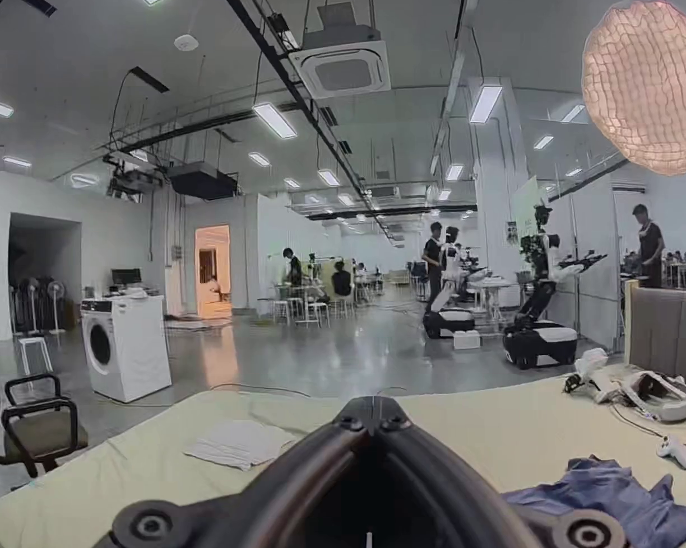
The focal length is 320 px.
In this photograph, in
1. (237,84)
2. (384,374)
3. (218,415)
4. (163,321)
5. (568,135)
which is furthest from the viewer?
(568,135)

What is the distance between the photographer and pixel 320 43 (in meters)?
2.774

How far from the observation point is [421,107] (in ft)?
23.217

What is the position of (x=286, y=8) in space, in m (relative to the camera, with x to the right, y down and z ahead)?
(-1.044, -4.245, 3.888)

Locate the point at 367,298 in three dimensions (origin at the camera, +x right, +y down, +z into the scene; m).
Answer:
(0.587, 0.601, 7.677)

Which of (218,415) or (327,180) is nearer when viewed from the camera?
(218,415)

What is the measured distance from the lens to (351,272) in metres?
7.056

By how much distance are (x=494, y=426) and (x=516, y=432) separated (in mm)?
77

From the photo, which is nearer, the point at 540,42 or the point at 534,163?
the point at 540,42

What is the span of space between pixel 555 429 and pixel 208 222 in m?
8.179

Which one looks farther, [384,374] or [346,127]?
[346,127]

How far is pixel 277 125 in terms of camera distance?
469.0 centimetres

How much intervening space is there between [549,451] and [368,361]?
286.4 centimetres

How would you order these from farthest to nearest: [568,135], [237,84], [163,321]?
[568,135]
[237,84]
[163,321]

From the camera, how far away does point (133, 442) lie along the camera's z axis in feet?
2.600

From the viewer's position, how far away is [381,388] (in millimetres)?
2552

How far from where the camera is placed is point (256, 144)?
794.3cm

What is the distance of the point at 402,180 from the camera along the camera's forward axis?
28.038 ft

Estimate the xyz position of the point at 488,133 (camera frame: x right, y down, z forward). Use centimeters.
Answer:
(311.6, -307.8, 595.9)

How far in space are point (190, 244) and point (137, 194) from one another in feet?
6.861

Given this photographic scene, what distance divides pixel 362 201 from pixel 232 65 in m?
4.625

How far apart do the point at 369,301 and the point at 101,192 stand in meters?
7.154

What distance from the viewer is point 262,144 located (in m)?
7.927
